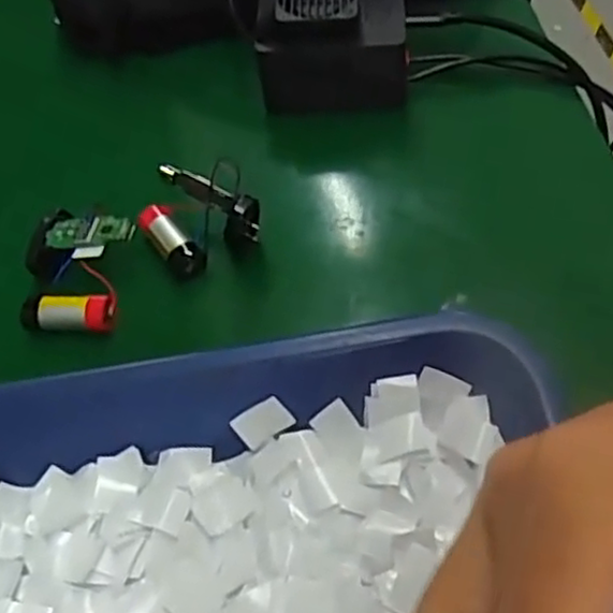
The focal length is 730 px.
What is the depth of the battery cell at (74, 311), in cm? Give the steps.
Edges: (21, 314), (114, 314)
Actual span ≈ 4.0 cm
Span in pixels = 114 - 21 = 93 px
Depth = focal length * actual span / span in pixels = 730 * 4.0 / 93 = 31.4 cm
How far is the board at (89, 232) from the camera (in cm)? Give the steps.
Edges: (45, 237), (134, 226)
Actual span ≈ 4.0 cm
Span in pixels = sqrt((134 - 45)^2 + (237 - 226)^2) = 90 px
Depth = focal length * actual span / span in pixels = 730 * 4.0 / 90 = 32.4 cm
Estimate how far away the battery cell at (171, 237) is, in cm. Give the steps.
Edges: (146, 206), (197, 274)
Actual span ≈ 3.9 cm
Span in pixels = sqrt((197 - 146)^2 + (274 - 206)^2) = 85 px
Depth = focal length * actual span / span in pixels = 730 * 3.9 / 85 = 33.5 cm
